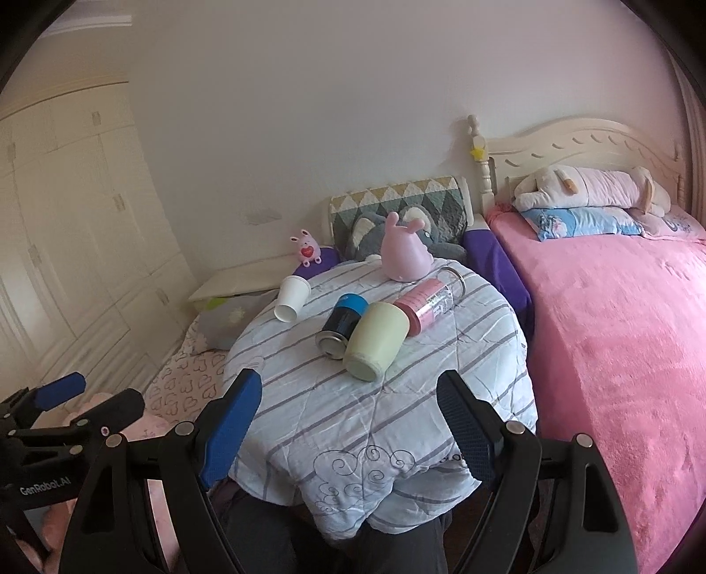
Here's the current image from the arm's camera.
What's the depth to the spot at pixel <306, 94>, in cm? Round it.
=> 114 centimetres.
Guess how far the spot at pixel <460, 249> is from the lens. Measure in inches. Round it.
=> Depth: 39 inches.
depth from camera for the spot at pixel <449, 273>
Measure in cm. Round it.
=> Maybe 46 centimetres.
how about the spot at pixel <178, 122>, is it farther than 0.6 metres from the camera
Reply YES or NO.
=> YES
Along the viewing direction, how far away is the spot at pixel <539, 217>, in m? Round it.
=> It's 0.89 metres away.
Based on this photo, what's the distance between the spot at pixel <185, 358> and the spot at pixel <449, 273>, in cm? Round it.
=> Close to 150 centimetres.
